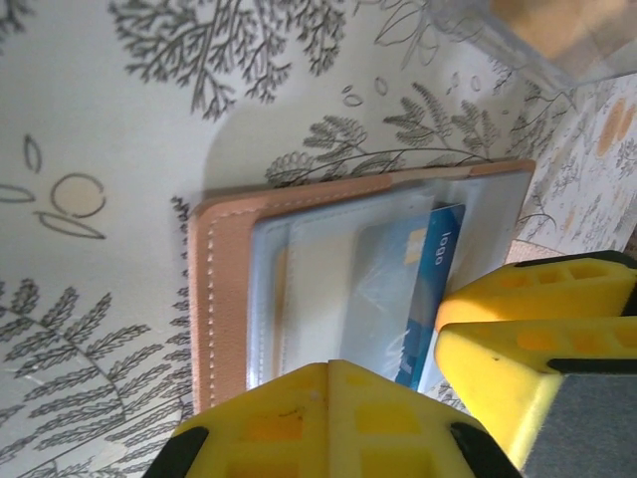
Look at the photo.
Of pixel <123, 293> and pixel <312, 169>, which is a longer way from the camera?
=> Pixel <312, 169>.
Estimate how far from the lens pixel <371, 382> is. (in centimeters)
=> 7.8 centimeters.
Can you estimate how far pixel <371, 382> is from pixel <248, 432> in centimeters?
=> 2.6 centimeters.
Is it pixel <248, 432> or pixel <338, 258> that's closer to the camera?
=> Pixel <248, 432>.
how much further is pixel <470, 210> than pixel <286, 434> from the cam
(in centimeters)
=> 7.4 centimeters.
